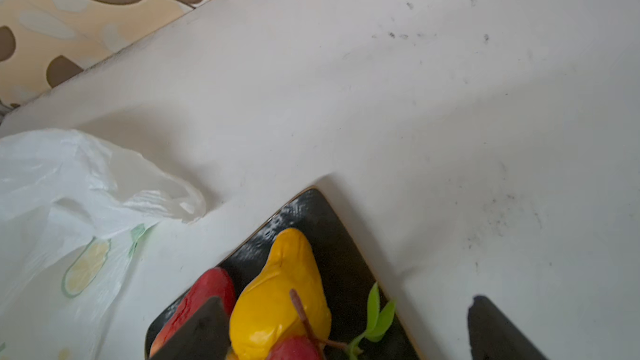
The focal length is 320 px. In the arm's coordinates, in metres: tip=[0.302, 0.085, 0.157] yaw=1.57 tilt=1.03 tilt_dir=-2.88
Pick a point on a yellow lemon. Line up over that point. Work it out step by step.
Yellow lemon: at (275, 299)
Spot straight below the gripper: (426, 325)
Error right in the picture ≈ -0.079 m
Error up in the picture ≈ 0.012 m
Picture right, in the arm's axes = (cos(yaw), sin(yaw)) = (cos(1.57), sin(1.57)) = (0.001, 1.000)
Picture up, in the arm's axes = (-sin(yaw), cos(yaw)) = (-1.000, 0.001)
Move = error right * picture right + error up * picture up = -0.079 * (0.001, 1.000) + 0.012 * (-1.000, 0.001) = (-0.012, -0.079) m
Target = tip + move = (0.302, 0.085) + (-0.012, -0.079) = (0.290, 0.006) m
Distance to move = sqrt((-0.012)^2 + (-0.079)^2) = 0.080 m
Lined up before the move (within 0.02 m)? 0.080 >= 0.02, so no
